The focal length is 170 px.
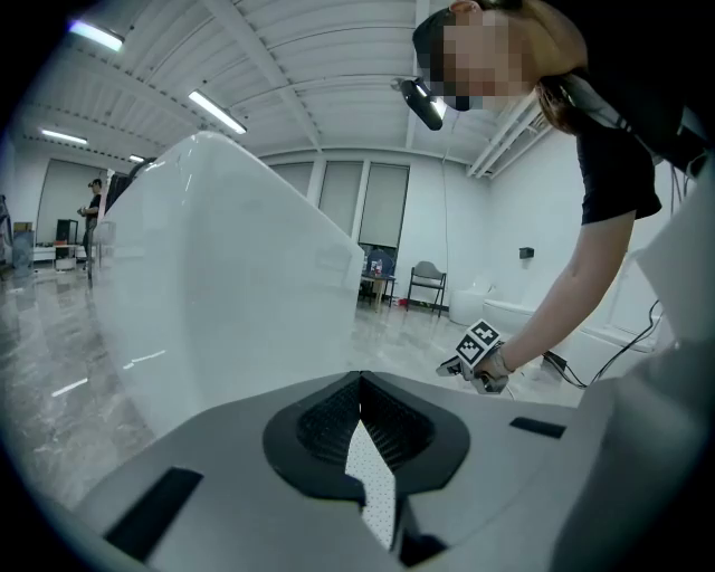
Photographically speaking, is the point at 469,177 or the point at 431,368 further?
the point at 469,177

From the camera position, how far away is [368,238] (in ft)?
10.38

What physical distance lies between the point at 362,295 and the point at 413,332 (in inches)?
57.44

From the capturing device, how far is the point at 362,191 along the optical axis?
2970 mm

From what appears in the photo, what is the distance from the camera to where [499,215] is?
222.5 cm

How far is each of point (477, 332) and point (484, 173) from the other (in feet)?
12.07

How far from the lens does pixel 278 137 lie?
8.590ft

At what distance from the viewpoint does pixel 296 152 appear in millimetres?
2980

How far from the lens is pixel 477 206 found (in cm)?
256.0

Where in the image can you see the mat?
[374,482]

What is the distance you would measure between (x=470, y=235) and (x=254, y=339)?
3451 millimetres

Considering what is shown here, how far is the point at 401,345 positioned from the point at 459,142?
3.35 m

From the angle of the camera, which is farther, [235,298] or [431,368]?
[431,368]

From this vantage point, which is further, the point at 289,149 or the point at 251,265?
the point at 289,149

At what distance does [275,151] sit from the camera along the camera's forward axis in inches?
111.98

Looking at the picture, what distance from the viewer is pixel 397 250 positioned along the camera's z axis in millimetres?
3041

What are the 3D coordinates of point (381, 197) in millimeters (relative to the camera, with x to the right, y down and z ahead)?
(470, -1732, 3000)

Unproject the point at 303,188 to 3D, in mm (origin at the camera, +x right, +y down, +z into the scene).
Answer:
(-1128, -2087, 3171)
